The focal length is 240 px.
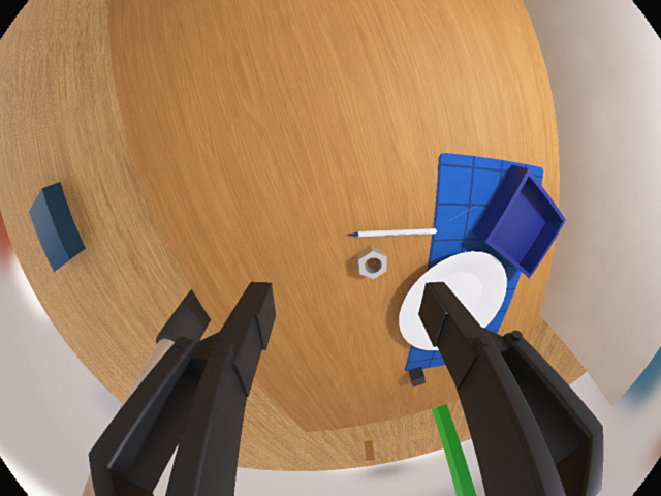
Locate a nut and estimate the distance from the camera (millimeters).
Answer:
[373,269], 344 millimeters

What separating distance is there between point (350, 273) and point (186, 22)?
456mm

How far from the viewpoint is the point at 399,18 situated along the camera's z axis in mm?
204

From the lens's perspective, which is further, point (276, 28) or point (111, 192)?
point (111, 192)

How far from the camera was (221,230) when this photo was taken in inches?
12.86

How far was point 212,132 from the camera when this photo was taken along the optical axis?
26.8 cm

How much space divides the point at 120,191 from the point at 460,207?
66.51 inches

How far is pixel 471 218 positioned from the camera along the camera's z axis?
321 mm

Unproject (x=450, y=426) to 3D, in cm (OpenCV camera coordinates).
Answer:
(100.9, 149.4, 147.4)

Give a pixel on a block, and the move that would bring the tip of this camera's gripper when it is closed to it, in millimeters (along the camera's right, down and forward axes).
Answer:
[416,376], offset (173, 247, 330)

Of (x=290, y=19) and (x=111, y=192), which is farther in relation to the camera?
(x=111, y=192)

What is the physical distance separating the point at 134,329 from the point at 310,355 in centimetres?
207.1

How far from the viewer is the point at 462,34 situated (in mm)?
207

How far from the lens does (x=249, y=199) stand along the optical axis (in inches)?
12.16

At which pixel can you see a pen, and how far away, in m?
[394,233], 0.323 m

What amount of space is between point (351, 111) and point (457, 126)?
14.4 centimetres

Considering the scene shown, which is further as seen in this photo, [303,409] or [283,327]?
[303,409]

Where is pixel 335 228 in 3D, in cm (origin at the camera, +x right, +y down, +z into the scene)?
(0.6, -2.6, 32.8)

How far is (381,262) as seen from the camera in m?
0.329

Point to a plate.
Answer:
(467, 282)

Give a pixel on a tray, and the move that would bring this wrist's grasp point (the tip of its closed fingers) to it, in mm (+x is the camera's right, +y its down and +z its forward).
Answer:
[522, 222], offset (315, -67, 209)

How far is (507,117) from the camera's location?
25.5 centimetres
